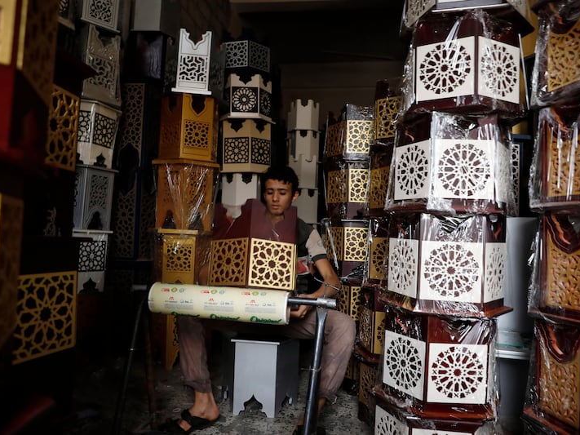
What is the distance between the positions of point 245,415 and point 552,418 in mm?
1339

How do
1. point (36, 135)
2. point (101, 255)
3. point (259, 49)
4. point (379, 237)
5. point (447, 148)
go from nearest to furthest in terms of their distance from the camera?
point (36, 135)
point (447, 148)
point (379, 237)
point (101, 255)
point (259, 49)

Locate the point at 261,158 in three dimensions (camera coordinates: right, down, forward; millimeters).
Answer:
(-224, -460, 3339)

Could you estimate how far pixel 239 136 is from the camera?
3286 millimetres

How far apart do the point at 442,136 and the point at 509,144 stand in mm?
344

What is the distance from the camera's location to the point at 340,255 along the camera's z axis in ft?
8.39

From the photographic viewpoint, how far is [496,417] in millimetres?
1555

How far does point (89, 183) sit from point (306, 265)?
54.3 inches

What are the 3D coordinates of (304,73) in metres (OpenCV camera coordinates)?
(0.23, -2.26, 6.68)

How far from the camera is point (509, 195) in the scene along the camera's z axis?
1.65 meters

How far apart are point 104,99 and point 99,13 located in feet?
1.77

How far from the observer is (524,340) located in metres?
2.02

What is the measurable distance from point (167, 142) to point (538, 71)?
218cm

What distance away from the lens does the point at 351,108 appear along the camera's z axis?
253 cm

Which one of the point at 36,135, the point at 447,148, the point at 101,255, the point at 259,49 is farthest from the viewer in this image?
the point at 259,49

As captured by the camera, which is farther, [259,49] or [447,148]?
[259,49]

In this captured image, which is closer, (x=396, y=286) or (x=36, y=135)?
(x=36, y=135)

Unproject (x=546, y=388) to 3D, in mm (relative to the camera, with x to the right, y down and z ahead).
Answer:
(904, 600, 1515)

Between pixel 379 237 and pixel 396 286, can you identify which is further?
pixel 379 237

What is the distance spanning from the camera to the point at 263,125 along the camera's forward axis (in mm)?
3365

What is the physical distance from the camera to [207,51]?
2.83 m

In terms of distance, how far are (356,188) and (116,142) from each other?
1657 mm

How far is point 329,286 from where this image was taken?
2.12m
